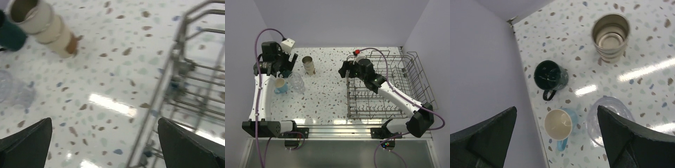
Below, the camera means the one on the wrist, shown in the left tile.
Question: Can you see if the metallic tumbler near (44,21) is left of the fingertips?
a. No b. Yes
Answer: b. Yes

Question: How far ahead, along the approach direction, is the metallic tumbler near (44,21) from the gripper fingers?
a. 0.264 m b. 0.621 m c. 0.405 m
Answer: a. 0.264 m

